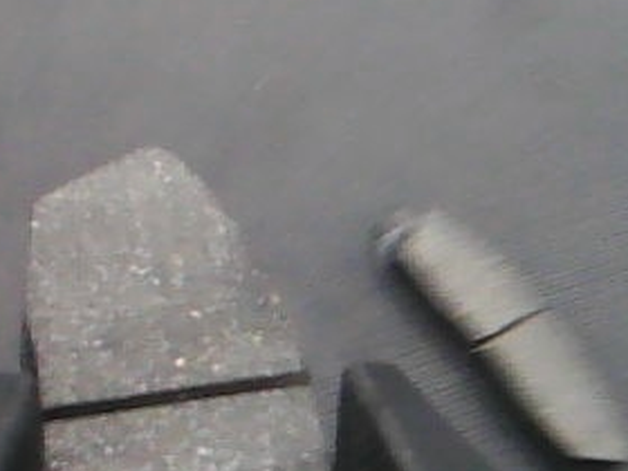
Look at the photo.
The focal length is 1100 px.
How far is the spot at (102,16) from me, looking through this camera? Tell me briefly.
Estimated at 414 millimetres.
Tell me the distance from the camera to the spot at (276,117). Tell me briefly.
419 millimetres.
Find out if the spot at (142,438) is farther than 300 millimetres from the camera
nope
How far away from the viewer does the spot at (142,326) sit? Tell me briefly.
About 138 millimetres.
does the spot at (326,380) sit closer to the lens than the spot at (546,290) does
yep
